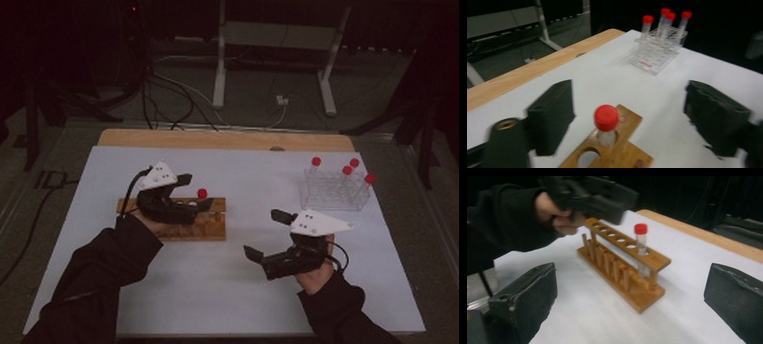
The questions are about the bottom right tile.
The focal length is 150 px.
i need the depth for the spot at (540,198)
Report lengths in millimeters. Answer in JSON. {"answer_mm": 226}
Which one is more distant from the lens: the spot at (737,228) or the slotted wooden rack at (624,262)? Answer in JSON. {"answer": "spot at (737,228)"}
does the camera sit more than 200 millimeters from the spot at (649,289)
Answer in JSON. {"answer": true}
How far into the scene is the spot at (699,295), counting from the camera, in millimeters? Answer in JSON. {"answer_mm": 285}
